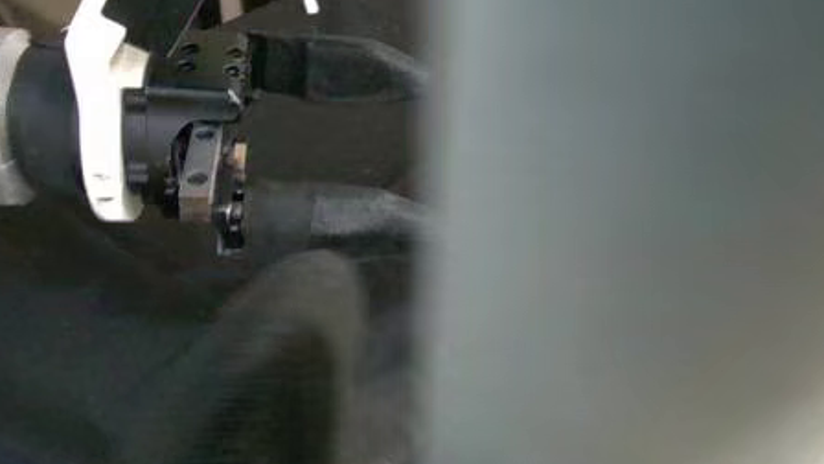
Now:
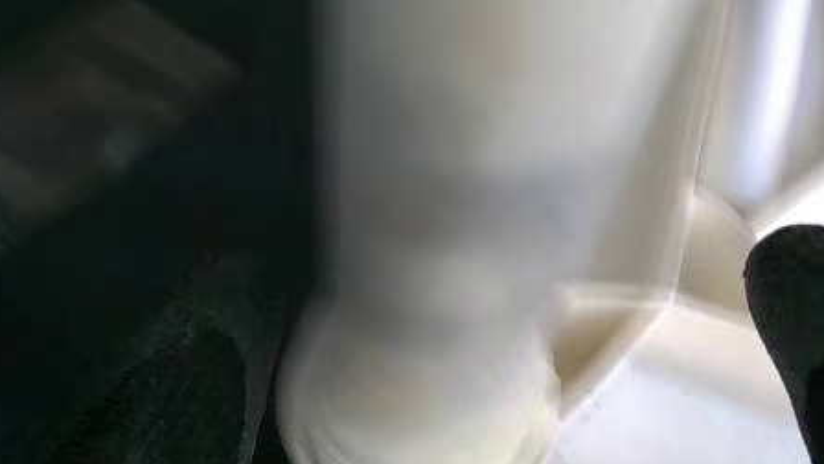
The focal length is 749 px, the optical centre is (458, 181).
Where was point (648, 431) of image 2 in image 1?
out of view
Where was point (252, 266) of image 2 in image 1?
on the gripper
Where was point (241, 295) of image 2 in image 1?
on the gripper
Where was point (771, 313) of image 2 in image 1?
on the gripper
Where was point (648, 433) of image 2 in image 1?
out of view
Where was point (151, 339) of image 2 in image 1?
on the gripper
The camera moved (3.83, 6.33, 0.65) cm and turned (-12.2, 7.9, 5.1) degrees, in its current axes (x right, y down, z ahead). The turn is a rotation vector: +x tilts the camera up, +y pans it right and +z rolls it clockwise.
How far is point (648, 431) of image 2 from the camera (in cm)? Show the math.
Match in image 1: out of view, so can't triangulate
Estimated depth: about 24.1 cm
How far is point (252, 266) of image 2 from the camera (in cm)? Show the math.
Match in image 1: it moves with the camera, so can't triangulate
Estimated depth: about 9.2 cm
